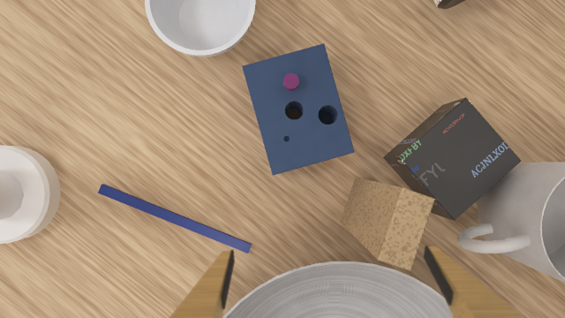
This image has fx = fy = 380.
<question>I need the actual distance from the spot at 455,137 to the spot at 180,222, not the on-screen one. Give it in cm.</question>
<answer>26 cm</answer>
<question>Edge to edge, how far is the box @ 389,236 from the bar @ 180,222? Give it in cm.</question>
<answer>9 cm</answer>
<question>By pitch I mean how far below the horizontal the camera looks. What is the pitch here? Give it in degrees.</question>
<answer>89°</answer>
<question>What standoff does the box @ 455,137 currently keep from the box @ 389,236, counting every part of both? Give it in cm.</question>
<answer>2 cm</answer>
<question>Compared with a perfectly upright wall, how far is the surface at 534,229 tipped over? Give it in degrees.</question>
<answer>0°</answer>
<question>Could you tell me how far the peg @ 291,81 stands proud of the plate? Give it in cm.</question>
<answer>1 cm</answer>
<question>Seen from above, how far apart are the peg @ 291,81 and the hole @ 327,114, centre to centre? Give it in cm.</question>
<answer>4 cm</answer>
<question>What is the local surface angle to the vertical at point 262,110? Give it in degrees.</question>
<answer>90°</answer>
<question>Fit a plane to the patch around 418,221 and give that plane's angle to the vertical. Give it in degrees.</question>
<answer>90°</answer>
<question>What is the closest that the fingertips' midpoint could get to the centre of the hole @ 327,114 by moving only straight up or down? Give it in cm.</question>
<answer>7 cm</answer>
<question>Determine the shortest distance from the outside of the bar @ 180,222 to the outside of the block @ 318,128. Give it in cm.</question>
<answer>7 cm</answer>
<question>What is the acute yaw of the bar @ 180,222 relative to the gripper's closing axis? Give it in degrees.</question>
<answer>24°</answer>
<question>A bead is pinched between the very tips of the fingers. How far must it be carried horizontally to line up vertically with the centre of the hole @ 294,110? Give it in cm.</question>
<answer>7 cm</answer>
